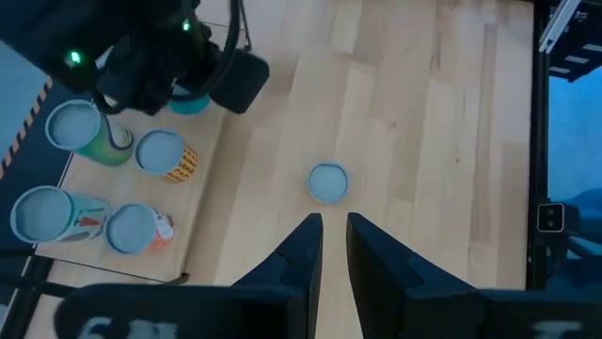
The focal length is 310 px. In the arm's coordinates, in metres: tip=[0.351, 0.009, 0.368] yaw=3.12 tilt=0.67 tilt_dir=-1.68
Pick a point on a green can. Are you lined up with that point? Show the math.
Green can: at (76, 127)
Spot straight below the gripper: (295, 262)
Offset right in the picture ≈ -0.277 m
Offset up in the picture ≈ 0.154 m
Picture right, in the arm's axes = (cos(yaw), sin(yaw)) = (cos(3.12), sin(3.12)) = (-1.000, 0.022)
Picture up, in the arm's axes = (-sin(yaw), cos(yaw)) = (-0.022, -1.000)
Move = offset right · picture right + offset up · picture up = -0.277 · (-1.000, 0.022) + 0.154 · (-0.022, -1.000) = (0.274, -0.160) m
Goal = tip + move = (0.351, 0.009) + (0.274, -0.160) = (0.625, -0.151) m
Length of the move = √(0.274² + (-0.160)²) = 0.317 m
Lined up (within 0.02 m)? 0.317 ≥ 0.02, so no
